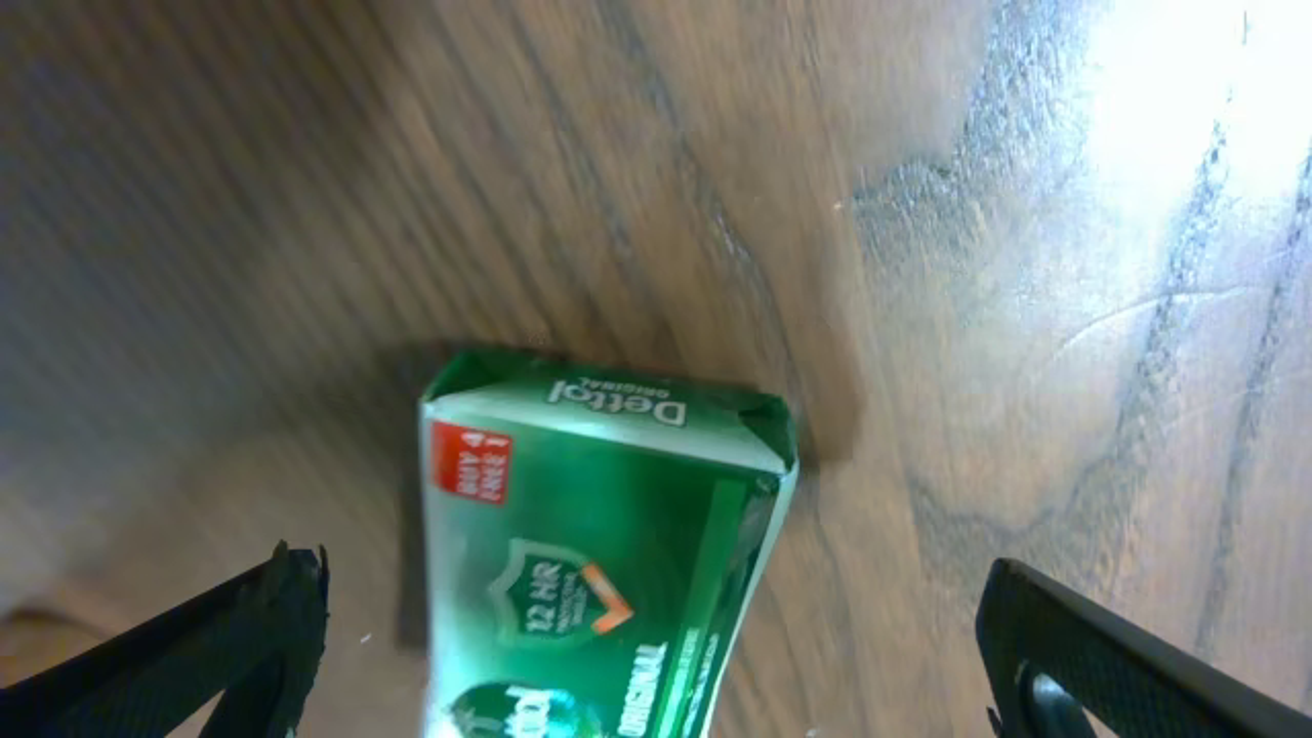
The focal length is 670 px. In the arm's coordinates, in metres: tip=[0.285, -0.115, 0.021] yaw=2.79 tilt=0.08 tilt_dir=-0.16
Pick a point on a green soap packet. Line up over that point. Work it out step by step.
Green soap packet: at (611, 474)
Going straight down, the gripper lands at: (651, 580)
Gap right in the image ≈ -0.006 m
Gap up in the image ≈ 0.017 m
Image right, in the arm's axes = (cos(yaw), sin(yaw)) = (cos(2.79), sin(2.79)) = (-0.939, 0.344)
Image up, in the arm's axes = (-sin(yaw), cos(yaw)) = (-0.344, -0.939)
Move = gap right × image right + gap up × image up = -0.006 × (-0.939, 0.344) + 0.017 × (-0.344, -0.939) = (0.000, -0.018) m
Target = tip + move = (0.285, -0.115) + (0.000, -0.018) = (0.285, -0.133) m
Length of the move = √(0.000² + (-0.018)²) = 0.018 m
Lined up already (within 0.02 m)? 0.018 < 0.02, so yes
